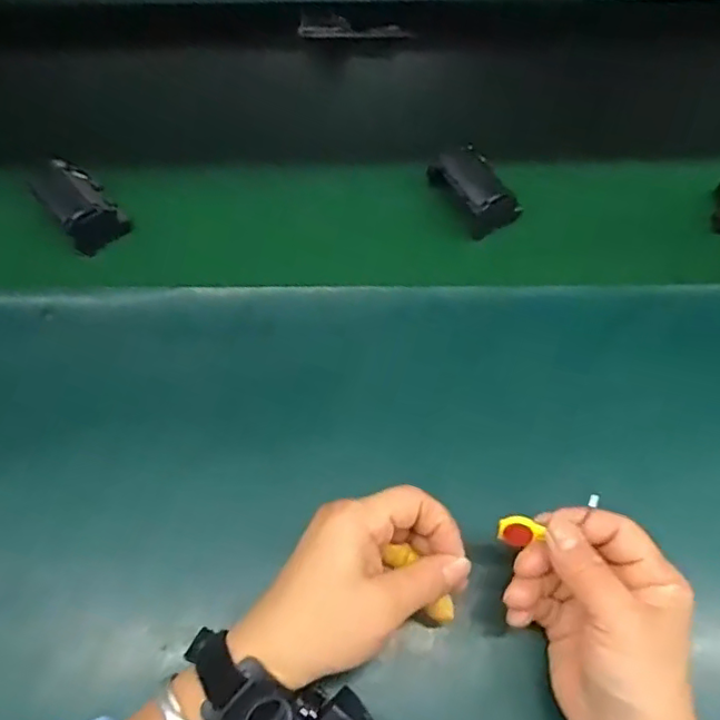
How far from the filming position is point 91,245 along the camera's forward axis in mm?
508

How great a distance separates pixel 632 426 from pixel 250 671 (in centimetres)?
29.3

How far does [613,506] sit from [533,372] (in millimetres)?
103

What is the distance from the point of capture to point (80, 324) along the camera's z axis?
0.470 m

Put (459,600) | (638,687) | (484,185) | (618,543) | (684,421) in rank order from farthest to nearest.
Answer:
(484,185) > (684,421) > (459,600) > (618,543) > (638,687)

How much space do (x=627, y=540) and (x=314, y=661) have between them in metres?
0.174

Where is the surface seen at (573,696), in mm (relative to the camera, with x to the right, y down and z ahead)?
(112, 177, 329)

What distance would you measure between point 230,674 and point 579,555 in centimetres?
18.2

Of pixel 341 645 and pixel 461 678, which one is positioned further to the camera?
pixel 461 678

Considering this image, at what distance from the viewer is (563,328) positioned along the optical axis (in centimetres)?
46.2

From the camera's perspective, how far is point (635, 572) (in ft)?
1.078

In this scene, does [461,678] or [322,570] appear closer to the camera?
[322,570]

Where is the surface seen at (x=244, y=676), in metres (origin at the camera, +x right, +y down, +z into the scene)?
(-0.055, 0.150, 0.292)

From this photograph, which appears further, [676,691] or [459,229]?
[459,229]

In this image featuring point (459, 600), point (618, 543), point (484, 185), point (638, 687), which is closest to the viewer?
point (638, 687)

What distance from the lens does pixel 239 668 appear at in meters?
0.293

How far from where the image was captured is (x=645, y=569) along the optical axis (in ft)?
1.081

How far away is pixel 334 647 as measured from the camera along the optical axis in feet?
0.982

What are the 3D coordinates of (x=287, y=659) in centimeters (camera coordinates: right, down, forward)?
(-3.5, 14.4, 29.7)

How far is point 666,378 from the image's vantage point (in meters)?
0.450

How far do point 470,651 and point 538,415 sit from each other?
6.43 inches

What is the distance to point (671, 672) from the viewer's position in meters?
0.303

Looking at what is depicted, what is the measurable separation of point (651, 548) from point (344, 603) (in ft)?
0.542
